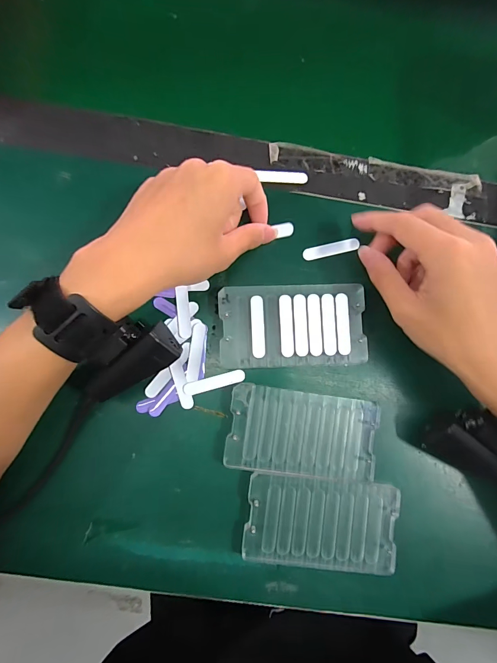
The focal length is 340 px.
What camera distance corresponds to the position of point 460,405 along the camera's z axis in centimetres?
26.9

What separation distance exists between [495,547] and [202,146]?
1.418 ft

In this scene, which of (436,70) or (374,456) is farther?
(436,70)

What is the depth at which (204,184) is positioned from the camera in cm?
22.7

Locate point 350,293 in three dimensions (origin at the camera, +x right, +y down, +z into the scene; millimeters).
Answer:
(88, -31, 285)

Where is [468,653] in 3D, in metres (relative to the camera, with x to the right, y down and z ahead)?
(0.618, 0.901, 0.850)

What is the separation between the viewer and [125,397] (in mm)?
276

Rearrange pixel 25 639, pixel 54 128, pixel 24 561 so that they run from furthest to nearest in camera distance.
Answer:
pixel 25 639, pixel 54 128, pixel 24 561

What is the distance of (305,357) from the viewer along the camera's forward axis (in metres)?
0.277

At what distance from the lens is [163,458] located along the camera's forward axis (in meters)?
0.272

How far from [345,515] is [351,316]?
0.534ft

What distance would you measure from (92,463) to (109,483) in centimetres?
2.2

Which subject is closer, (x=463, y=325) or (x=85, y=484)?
(x=463, y=325)

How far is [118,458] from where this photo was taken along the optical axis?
272mm

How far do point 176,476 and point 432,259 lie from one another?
0.253 m

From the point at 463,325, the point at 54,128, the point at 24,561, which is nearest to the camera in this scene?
the point at 463,325

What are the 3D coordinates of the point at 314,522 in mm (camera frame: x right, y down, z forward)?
(54, 154, 256)

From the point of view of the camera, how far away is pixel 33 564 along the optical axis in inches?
10.29

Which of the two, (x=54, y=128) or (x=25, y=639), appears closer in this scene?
(x=54, y=128)

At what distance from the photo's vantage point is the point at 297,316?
0.281m

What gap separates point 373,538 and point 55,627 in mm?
997

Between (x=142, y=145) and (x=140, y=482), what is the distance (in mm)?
289

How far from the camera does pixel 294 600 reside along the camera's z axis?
255mm
